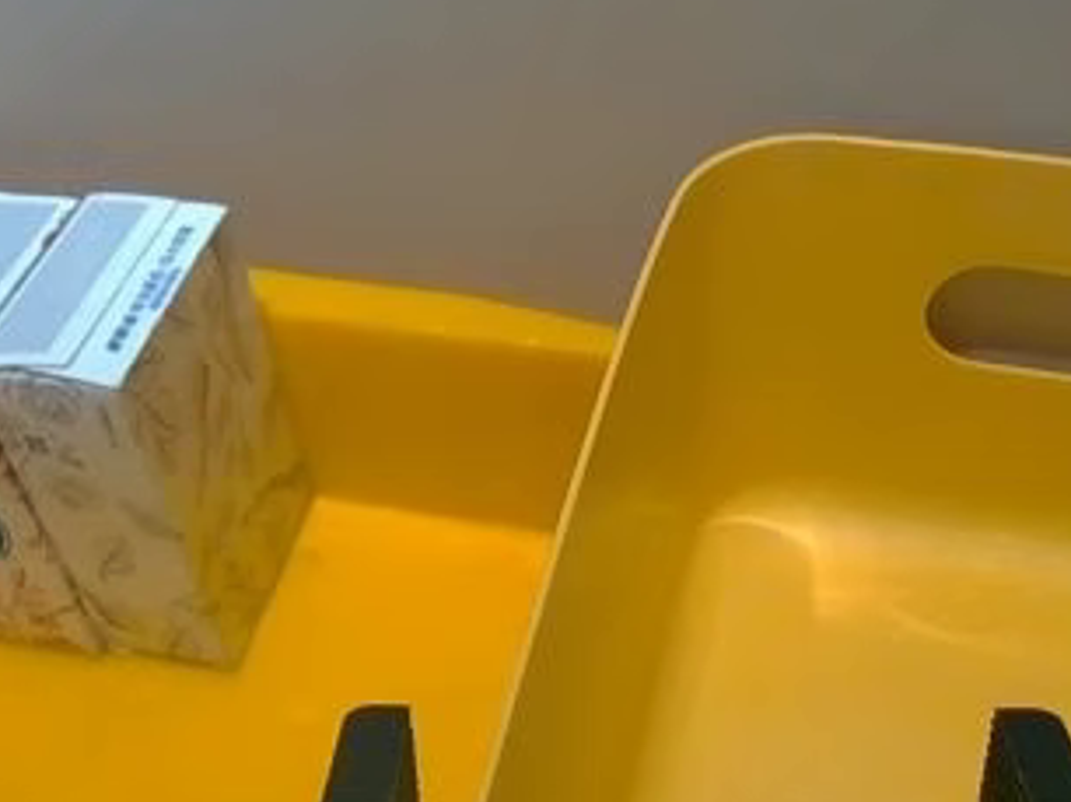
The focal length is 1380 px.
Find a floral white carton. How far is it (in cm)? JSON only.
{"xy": [127, 379], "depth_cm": 27.4}
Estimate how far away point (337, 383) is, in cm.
35.3
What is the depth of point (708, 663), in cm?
35.2
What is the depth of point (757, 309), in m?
0.337
